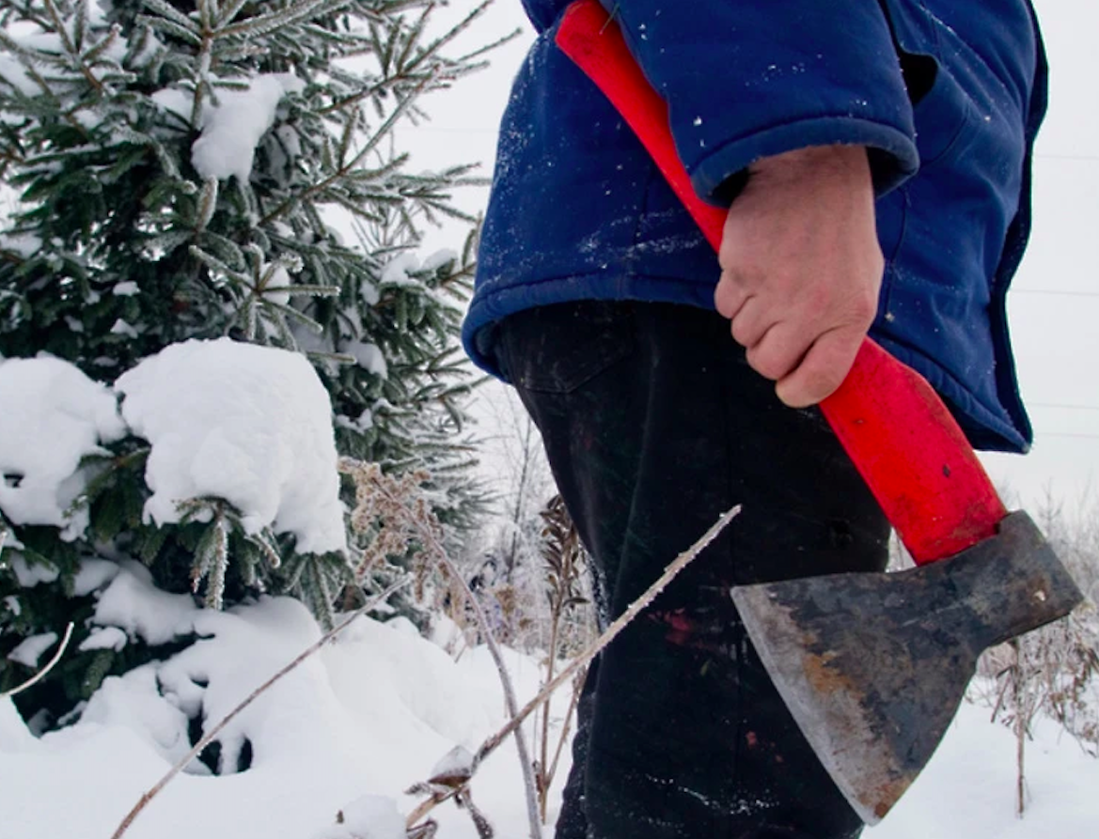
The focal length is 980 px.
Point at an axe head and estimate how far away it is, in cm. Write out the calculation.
Position in the image: (897, 651)
Opposite edges: (794, 717), (1052, 552)
Span in the image = √((1052 − 794)² + (717 − 552)²) = 306 px
Physical span ≈ 16.5 cm
Distance from the camera = focal length × physical span / span in the image = 980 × 16.5 / 306 = 52.8 cm
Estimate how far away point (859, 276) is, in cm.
53.2
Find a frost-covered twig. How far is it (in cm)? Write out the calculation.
Position in the image: (587, 652)
Opposite edges: (409, 824), (739, 507)
Span in the image = √((739 − 409)² + (824 − 507)²) = 458 px
Physical span ≈ 23.4 cm
Distance from the camera = focal length × physical span / span in the image = 980 × 23.4 / 458 = 50.1 cm
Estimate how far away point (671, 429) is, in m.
0.62
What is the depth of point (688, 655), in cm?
60.3
